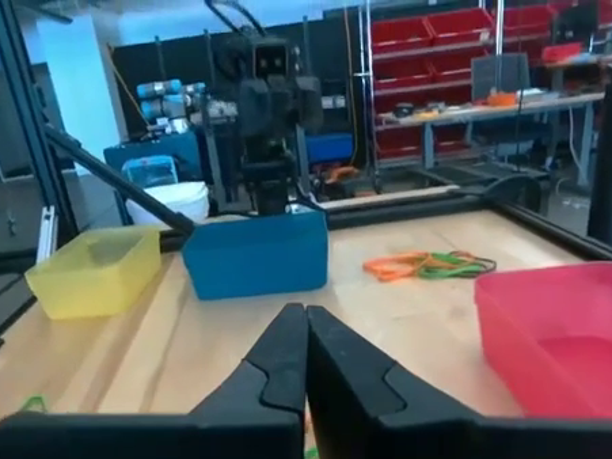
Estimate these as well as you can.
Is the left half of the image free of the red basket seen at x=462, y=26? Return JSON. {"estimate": "yes"}
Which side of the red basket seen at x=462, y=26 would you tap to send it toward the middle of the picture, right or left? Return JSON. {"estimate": "right"}
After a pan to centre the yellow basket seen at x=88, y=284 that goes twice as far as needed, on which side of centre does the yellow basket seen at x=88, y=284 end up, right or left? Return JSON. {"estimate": "right"}
